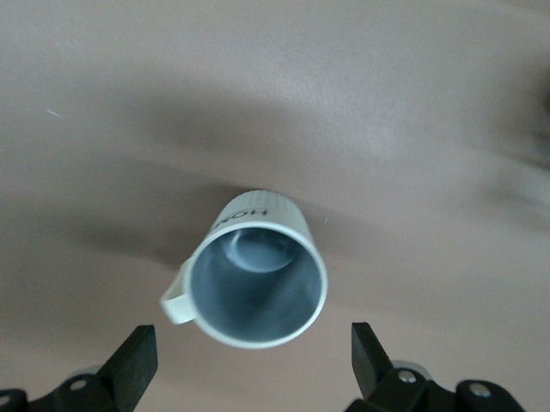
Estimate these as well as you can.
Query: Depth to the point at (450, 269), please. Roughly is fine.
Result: about 29 centimetres
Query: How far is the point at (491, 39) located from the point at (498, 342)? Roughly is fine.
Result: about 26 centimetres
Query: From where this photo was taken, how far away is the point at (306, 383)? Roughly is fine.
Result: about 32 centimetres
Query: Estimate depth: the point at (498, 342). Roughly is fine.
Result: about 31 centimetres
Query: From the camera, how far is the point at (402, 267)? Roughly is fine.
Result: about 29 centimetres
